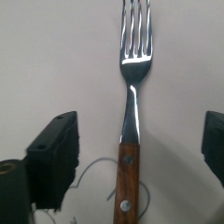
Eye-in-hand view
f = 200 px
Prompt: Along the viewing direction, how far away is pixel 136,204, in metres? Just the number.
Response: 0.116

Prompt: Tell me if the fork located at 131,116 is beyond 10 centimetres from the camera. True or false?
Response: True.

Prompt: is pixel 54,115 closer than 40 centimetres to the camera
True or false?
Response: True.

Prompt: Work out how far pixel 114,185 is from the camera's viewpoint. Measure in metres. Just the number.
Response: 0.135

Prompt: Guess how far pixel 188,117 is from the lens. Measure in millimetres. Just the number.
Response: 134

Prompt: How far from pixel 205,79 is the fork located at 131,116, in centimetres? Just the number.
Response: 5.7

